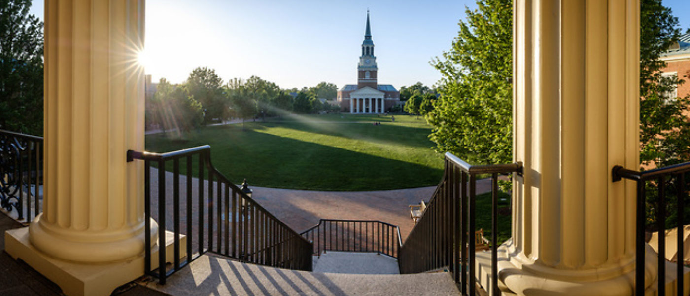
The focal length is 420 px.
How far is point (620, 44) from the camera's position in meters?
2.33

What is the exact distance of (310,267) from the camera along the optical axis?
8469mm

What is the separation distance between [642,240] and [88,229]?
139 inches

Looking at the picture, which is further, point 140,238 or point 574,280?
point 140,238

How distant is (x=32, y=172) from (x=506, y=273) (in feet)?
62.0

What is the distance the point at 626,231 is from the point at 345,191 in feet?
64.0

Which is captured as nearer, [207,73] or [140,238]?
[140,238]

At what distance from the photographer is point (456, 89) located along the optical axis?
46.4 ft

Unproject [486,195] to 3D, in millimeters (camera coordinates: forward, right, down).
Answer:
(19719, 6650, 2217)

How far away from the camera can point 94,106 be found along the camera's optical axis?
2.98 m

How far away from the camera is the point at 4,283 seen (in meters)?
3.01

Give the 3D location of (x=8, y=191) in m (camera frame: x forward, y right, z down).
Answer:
(4.79, -3.85, 0.50)

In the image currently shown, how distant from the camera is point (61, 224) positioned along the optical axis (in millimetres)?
3104

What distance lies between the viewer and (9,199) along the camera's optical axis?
489 centimetres

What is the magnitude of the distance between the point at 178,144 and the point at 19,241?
39.4 m

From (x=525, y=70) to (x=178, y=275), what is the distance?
2864mm

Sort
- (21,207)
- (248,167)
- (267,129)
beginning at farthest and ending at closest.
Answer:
(267,129)
(248,167)
(21,207)

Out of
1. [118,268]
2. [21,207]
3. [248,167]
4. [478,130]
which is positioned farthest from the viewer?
[248,167]

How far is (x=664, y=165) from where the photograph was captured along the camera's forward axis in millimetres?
12602

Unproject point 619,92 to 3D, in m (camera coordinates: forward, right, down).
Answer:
(2.33, 1.53, -0.31)

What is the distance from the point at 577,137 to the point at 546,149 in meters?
0.17

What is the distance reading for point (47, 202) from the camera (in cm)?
324

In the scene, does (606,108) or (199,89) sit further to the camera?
(199,89)
